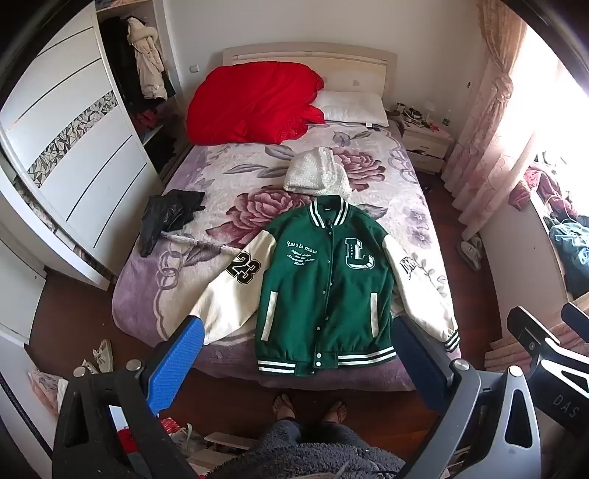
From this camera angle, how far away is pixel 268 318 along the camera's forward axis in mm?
699

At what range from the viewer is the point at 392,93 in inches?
57.79

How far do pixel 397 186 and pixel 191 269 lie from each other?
107.3 centimetres

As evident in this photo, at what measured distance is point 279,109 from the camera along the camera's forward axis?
47.87 inches

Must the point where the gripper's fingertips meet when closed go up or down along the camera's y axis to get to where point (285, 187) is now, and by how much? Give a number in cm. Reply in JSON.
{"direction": "up", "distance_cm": 30.9}

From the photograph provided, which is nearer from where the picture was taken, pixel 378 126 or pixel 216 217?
pixel 216 217

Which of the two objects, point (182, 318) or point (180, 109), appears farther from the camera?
point (180, 109)

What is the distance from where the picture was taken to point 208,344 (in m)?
0.695

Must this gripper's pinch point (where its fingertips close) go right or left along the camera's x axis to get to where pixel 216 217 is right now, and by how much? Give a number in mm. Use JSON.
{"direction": "left", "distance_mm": 360}

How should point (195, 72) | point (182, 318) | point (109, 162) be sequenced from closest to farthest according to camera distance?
1. point (182, 318)
2. point (109, 162)
3. point (195, 72)

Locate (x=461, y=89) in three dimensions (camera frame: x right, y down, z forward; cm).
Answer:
(147.6, -139.8, 124.1)

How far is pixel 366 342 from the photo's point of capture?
65.0 cm

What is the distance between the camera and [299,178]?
1027mm

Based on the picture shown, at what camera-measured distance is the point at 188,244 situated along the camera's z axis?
908 mm

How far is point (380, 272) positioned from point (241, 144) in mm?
1100

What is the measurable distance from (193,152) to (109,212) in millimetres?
719

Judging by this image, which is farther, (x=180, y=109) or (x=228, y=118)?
(x=180, y=109)

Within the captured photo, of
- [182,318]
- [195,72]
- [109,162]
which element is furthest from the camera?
[195,72]

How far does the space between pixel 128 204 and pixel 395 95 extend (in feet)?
7.592

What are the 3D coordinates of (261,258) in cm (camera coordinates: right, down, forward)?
(-12.3, 4.2, 82.4)

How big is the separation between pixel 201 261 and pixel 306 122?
109.3cm

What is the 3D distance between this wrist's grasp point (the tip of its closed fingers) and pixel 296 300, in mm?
614

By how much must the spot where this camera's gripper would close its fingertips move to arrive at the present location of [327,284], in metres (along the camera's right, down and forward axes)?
(0.108, 0.095, 0.637)

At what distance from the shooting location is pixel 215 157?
125.2 cm

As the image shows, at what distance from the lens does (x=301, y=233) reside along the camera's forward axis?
873mm

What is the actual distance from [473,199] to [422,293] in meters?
1.165

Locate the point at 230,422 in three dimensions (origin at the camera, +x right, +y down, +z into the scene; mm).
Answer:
(-336, 914, 885)
